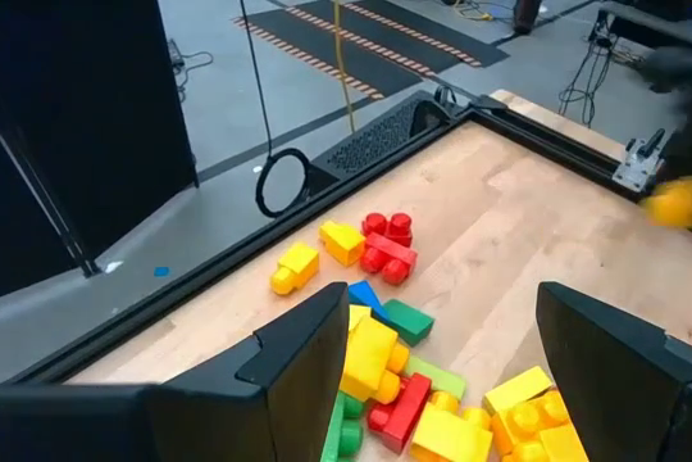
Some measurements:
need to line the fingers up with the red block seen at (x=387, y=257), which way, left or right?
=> Left
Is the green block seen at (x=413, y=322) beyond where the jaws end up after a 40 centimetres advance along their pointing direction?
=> No
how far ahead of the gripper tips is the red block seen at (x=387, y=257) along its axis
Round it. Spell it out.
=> Thirty-six centimetres
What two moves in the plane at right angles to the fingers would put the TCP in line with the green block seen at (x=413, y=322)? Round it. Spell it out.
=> Left: zero centimetres / down: eighteen centimetres
